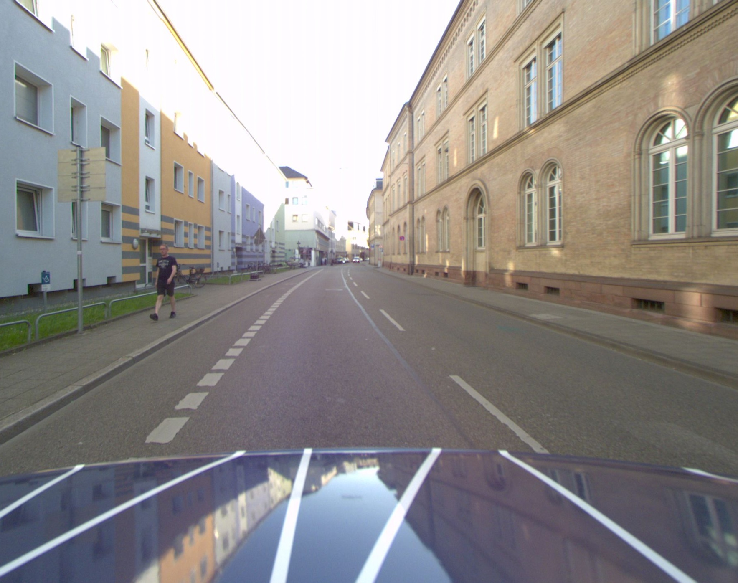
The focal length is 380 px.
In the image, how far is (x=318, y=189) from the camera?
71355 mm

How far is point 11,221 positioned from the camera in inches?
294

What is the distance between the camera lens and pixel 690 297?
8445 millimetres

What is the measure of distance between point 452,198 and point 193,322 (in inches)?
676

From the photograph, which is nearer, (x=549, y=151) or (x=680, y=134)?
(x=680, y=134)

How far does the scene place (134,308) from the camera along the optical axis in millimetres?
9464

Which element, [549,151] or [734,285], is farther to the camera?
[549,151]

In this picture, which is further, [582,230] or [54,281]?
[582,230]

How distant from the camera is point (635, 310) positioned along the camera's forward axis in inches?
389

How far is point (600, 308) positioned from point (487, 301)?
13.0 ft

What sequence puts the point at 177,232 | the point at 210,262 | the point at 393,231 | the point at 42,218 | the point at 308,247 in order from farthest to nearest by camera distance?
the point at 308,247
the point at 393,231
the point at 210,262
the point at 177,232
the point at 42,218

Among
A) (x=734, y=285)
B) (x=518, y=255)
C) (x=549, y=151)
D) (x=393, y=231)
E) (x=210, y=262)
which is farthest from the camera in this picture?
(x=393, y=231)

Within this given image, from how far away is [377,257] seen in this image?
65898 mm

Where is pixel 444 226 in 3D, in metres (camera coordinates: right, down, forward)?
(4.36, -4.05, 24.07)

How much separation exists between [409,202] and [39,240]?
26294 mm

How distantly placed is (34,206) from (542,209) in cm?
1520

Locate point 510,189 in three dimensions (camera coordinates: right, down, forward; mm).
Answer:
(5290, -3991, 15521)

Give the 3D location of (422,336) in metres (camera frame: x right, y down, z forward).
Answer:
(1.00, 0.90, 8.18)

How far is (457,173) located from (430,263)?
24.7 ft

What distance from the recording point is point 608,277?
10699 millimetres

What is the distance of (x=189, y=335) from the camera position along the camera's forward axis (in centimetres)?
779

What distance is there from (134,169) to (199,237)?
8.48 meters

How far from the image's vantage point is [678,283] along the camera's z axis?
8.77m
